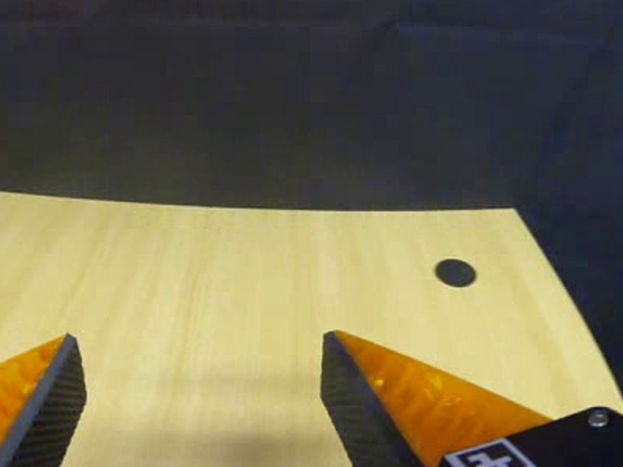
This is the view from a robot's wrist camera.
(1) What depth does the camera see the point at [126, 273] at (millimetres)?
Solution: 566 millimeters
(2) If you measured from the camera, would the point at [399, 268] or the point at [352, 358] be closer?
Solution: the point at [352, 358]
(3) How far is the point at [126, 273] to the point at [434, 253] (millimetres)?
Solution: 380 millimeters
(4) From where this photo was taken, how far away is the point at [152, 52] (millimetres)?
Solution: 497 millimeters
